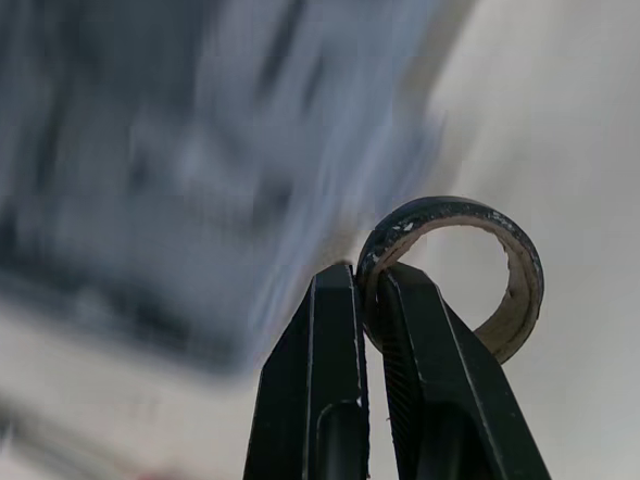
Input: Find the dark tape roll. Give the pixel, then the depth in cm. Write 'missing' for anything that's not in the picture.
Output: (x=513, y=286), 9.0 centimeters
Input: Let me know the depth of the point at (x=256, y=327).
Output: approximately 16.5 centimeters
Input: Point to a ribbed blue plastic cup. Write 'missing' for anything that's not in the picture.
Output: missing
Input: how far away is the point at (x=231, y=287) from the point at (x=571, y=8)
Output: approximately 15.7 centimeters
